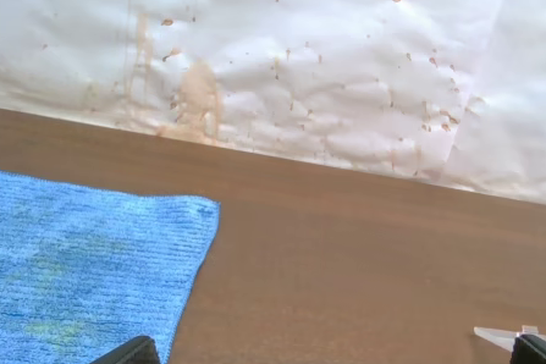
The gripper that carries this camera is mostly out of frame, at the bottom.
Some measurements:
how far is the blue cloth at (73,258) off the gripper centerline, left or right?
229 mm to the left
How far forward must the end effector still travel before its fingertips draw level with the blue cloth?
200 mm
